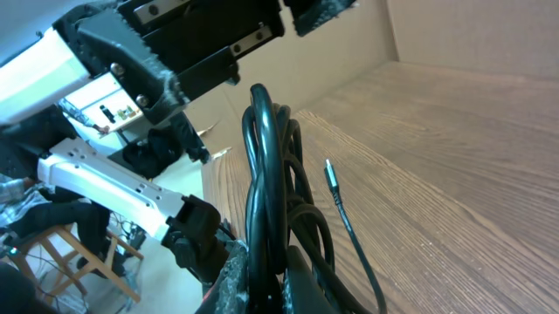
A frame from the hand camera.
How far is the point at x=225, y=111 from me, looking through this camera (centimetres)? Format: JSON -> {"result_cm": 96.0}
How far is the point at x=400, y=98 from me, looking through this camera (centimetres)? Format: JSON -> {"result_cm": 79.0}
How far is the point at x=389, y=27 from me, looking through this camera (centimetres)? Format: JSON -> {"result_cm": 100.7}
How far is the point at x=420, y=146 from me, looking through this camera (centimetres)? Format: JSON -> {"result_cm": 58.5}
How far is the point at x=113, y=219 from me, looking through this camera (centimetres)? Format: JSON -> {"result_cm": 240.0}
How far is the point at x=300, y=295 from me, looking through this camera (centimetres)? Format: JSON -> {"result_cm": 6.1}
